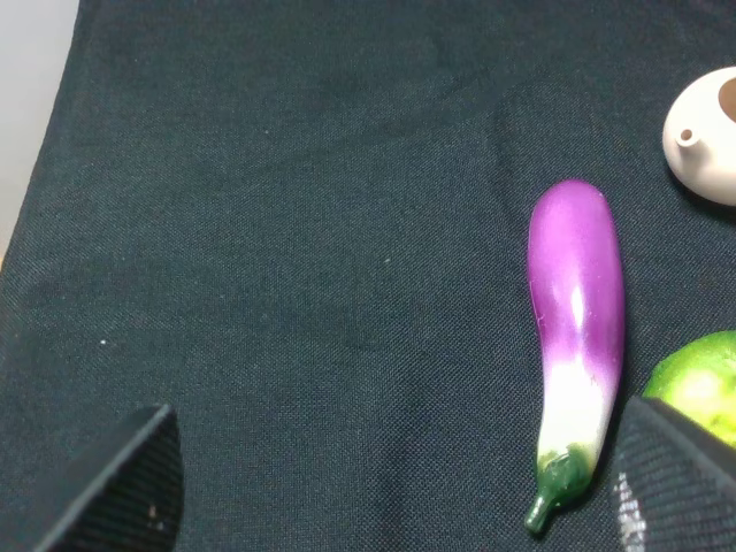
**What's the depth to the lime at (702, 385)? Answer in cm. Number only.**
32.2

**What's the spatial distance between the eggplant at (575, 312) and the lime at (702, 385)? Answer in cm. Number only.**
6.7

**What depth does the camera see the eggplant at (575, 312) at? Answer in cm. Number only.**
35.9

**What's the distance from my viewpoint to the point at (508, 177)? Answer in cm. Number only.**
45.2

**Relative to the camera, is the point at (87, 174) nearer than the point at (530, 265)? True or false?**
False.

